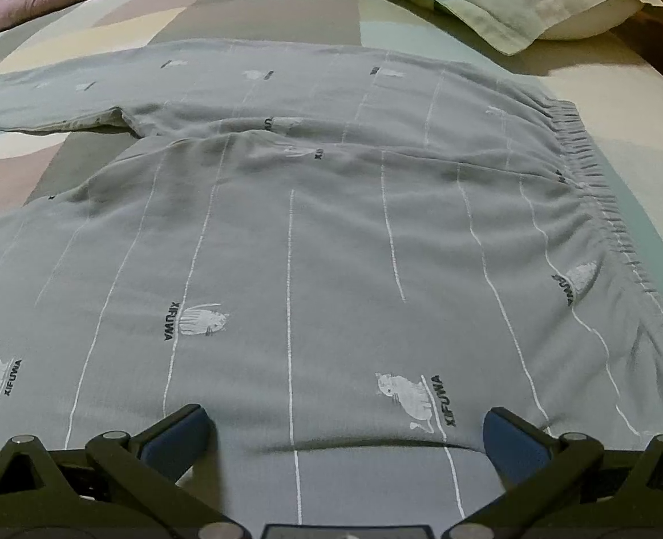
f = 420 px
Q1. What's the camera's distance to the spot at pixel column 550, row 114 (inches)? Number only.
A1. 10.7

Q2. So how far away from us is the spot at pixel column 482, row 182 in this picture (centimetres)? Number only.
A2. 22.5

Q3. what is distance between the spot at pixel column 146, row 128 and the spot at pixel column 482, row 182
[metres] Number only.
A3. 0.220

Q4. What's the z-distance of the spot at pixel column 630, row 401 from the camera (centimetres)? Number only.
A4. 14.0

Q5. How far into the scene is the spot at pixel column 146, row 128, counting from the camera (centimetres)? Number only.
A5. 26.3

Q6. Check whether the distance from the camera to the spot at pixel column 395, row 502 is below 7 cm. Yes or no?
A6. No

